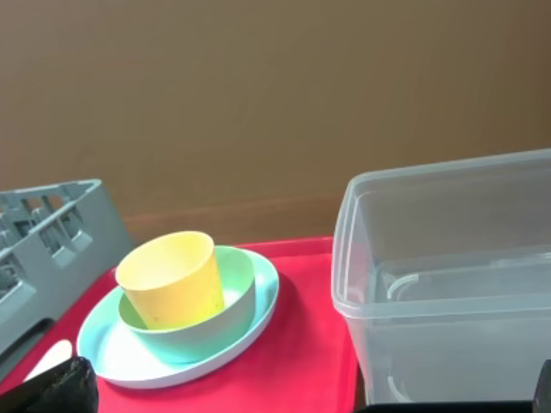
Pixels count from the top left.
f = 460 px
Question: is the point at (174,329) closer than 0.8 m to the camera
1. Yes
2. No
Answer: 1

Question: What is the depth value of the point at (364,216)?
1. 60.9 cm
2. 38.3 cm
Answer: 2

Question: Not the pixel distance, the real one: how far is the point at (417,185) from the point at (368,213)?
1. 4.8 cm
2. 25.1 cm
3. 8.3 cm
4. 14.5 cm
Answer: 1

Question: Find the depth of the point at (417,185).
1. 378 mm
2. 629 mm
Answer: 1

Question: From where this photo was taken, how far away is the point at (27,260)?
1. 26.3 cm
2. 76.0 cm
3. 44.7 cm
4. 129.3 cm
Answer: 3

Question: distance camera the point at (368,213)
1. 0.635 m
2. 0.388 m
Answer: 2

